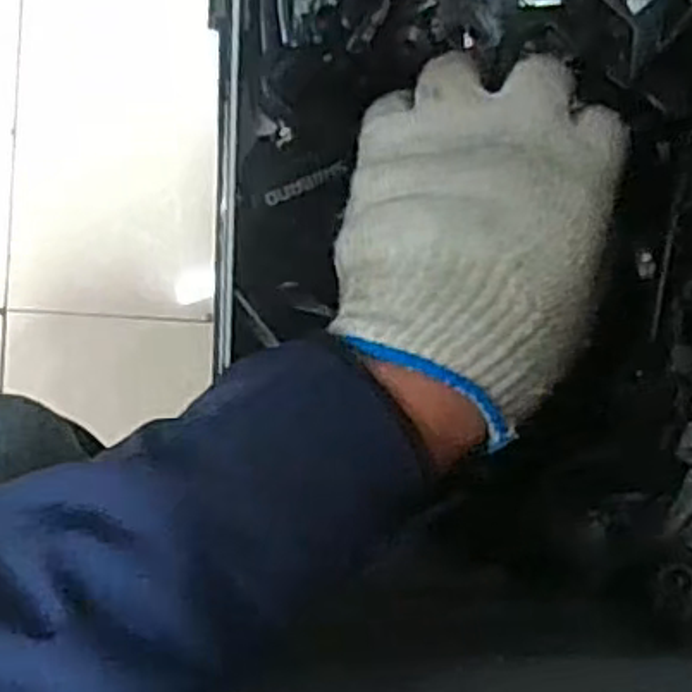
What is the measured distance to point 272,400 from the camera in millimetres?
309

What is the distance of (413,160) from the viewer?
0.347m

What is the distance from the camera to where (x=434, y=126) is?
1.171 ft

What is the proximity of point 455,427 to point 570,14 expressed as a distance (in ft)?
0.647

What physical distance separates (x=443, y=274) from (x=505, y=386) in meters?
0.042

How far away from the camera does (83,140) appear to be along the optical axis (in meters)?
0.669

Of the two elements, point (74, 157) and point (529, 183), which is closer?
point (529, 183)

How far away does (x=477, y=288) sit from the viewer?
1.076ft

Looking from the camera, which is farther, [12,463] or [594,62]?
[594,62]

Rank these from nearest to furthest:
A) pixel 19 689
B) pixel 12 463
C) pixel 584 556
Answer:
pixel 19 689 < pixel 12 463 < pixel 584 556

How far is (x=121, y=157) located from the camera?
67.4cm

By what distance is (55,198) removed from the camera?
2.201ft

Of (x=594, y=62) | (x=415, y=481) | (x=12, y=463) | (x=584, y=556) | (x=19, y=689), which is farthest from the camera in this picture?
(x=584, y=556)

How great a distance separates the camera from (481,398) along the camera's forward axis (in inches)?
12.74

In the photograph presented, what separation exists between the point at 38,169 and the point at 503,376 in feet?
1.484

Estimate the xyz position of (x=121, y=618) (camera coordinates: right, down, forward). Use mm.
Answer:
(-64, 77, 278)

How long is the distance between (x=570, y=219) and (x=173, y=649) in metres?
0.190

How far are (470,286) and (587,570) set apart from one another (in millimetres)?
213

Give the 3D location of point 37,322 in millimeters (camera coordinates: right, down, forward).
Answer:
(-220, -17, 681)

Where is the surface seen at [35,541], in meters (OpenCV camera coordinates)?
(-0.091, 0.057, 0.284)

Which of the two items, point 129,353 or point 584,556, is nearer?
point 584,556

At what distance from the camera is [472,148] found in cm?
34.7
